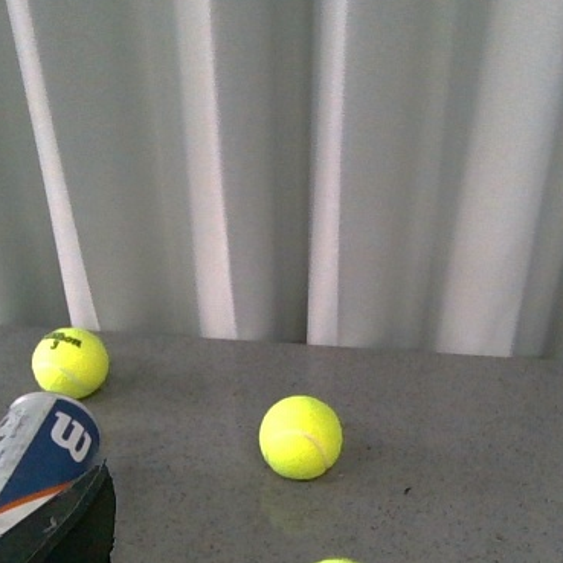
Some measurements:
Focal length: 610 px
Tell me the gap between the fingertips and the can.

Approximately 38.1 centimetres.

